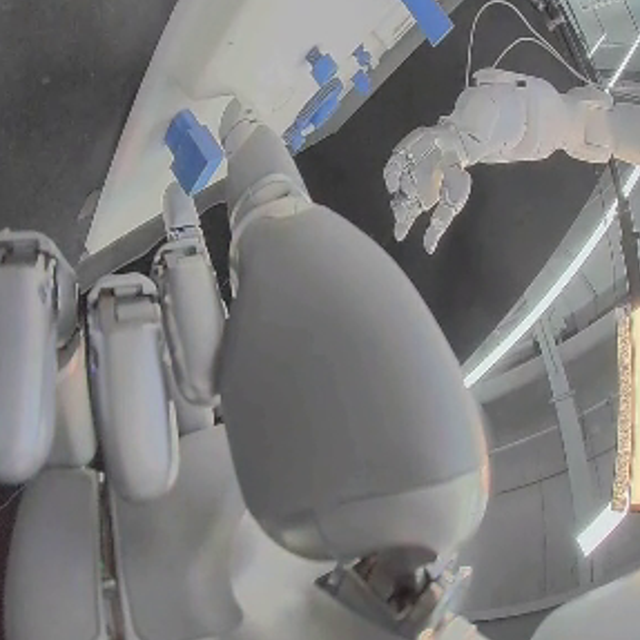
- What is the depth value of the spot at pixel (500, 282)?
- approx. 137 cm
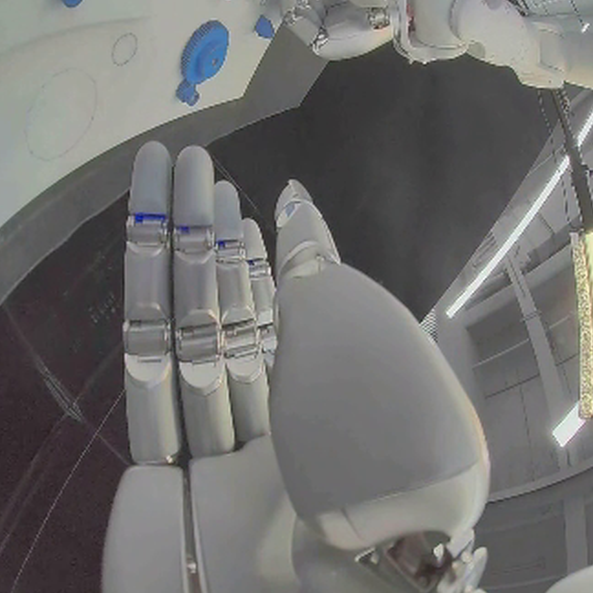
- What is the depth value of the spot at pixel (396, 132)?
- approx. 100 cm
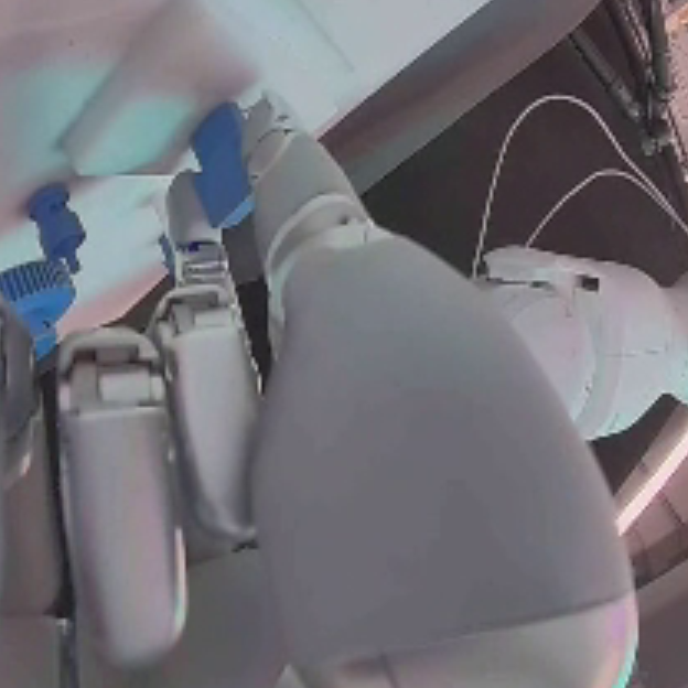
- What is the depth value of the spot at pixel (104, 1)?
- approx. 7 cm
